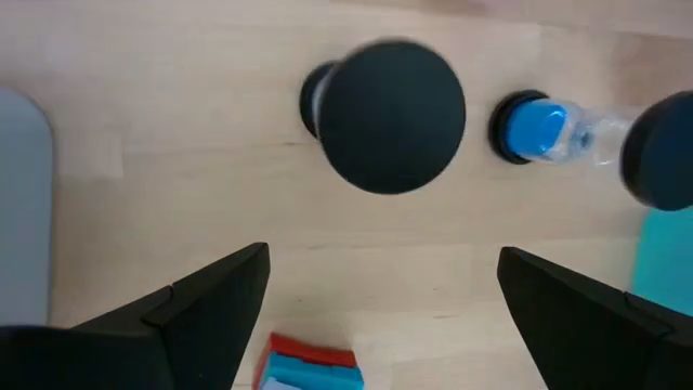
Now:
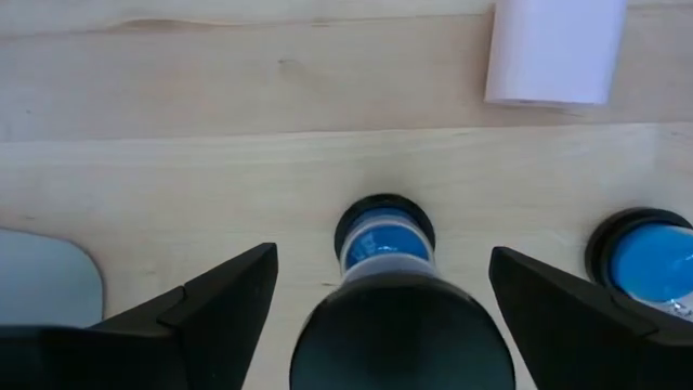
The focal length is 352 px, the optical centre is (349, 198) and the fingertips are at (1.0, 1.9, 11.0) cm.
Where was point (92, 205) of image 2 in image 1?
[42, 51]
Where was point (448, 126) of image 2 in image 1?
[396, 7]
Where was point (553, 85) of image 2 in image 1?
out of view
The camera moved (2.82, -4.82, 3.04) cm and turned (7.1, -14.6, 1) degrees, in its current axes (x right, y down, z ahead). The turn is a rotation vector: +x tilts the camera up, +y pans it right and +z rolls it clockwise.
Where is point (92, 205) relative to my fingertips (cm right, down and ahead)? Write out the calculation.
Same point in image 1: (42, 51)
Lens distortion: small
Without the rotation = (42, 51) rotated by (-7.1, 14.6, -1) degrees = (180, 122)
Parallax in x = 180 - 92 = 88 px
Pixels from centre = 180 - 349 = -169 px
Depth = (focal length * move right - pixels from centre * move ahead) / parallax = (352 * 2.82 - (-169) * 3.04) / 88 = (992.64 - (-513.76)) / 88 = 1506.4 / 88 = 17.1 cm
Right of the camera = (x - centre x) * depth / focal length = (92 - 349) * 17.1 / 352 = -12.5 cm
Down from the camera = (y - centre y) * depth / focal length = (205 - 198) * 17.1 / 352 = 0.3 cm
From the fingertips = (right, down, depth) - fingertips = (-12.5, 0.3, 17.1) - (1.0, 1.9, 11.0) = (-13.5, -1.6, 6.1) cm
Between the fingers? no
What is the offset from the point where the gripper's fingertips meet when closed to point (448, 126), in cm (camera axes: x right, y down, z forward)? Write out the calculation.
Same point in image 1: (396, 7)
Lens distortion: small
Without the rotation = (396, 7) rotated by (-7.1, 14.6, -1) degrees = (484, 48)
Parallax in y = 48 - 126 = -78 px
Pixels from centre = 48 - 198 = -150 px
Depth = (focal length * move down - pixels from centre * move ahead) / parallax = (352 * (-4.82) - (-150) * 3.04) / (-78) = (-1696.64 - (-456)) / (-78) = -1240.64 / (-78) = 15.9 cm
Right of the camera = (x - centre x) * depth / focal length = (448 - 349) * 15.9 / 352 = 4.5 cm
Down from the camera = (y - centre y) * depth / focal length = (126 - 198) * 15.9 / 352 = -3.3 cm
From the fingertips = (right, down, depth) - fingertips = (4.5, -3.3, 15.9) - (1.0, 1.9, 11.0) = (3.5, -5.2, 4.9) cm
Between the fingers? no
